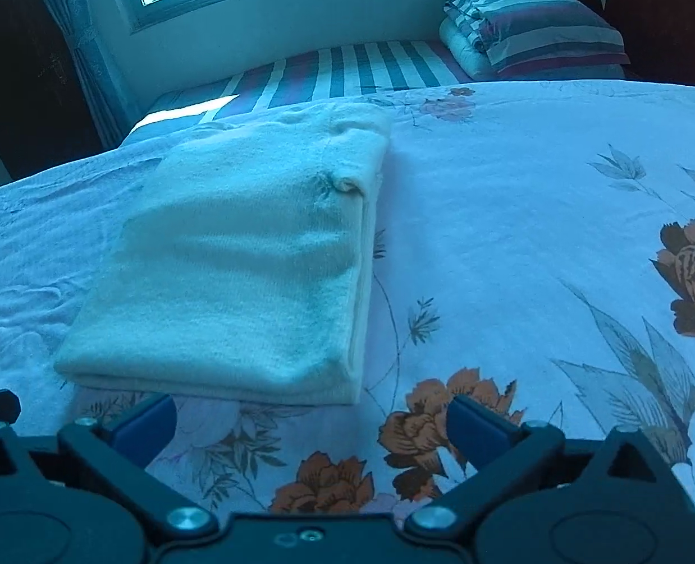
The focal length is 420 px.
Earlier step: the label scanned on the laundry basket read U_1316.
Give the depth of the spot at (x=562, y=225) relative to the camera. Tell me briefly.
254 mm or so.
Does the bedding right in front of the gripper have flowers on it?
Yes, it has a pattern of brown-orange flowers and leaves.
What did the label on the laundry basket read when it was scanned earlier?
U_1316
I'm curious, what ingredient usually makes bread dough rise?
Yeast
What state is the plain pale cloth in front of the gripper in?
It is folded into a neat, layered stack.
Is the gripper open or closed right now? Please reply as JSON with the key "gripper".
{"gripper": "open"}
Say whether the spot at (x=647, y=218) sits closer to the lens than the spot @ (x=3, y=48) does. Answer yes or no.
Yes.
